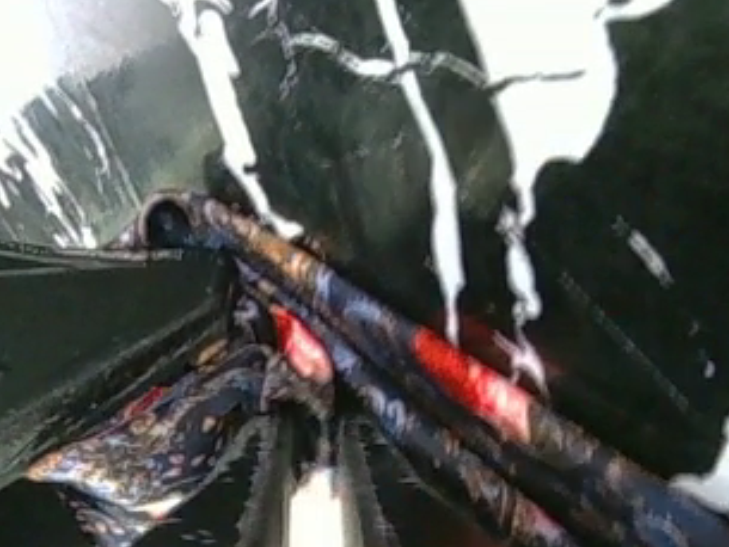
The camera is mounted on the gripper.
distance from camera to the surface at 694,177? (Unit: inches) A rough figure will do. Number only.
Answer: 3
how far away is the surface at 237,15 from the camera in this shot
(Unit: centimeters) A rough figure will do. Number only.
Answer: 10
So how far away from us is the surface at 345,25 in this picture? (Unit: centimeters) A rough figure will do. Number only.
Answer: 8
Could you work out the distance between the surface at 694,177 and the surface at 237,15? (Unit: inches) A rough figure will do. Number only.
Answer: 2
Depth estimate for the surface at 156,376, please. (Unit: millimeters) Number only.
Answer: 136
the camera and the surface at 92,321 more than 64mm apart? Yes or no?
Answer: Yes
